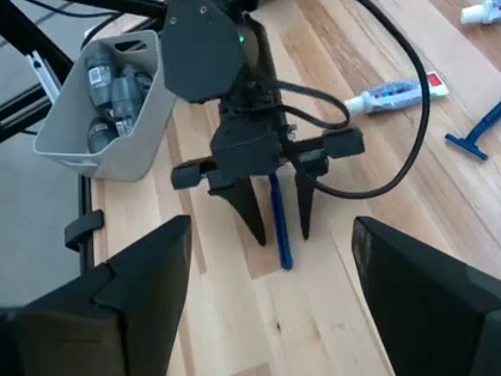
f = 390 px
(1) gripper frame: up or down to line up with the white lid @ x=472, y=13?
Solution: You'd move up.
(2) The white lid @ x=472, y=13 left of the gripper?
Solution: no
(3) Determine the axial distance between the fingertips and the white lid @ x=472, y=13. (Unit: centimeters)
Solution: Looks like 34.6 centimeters.
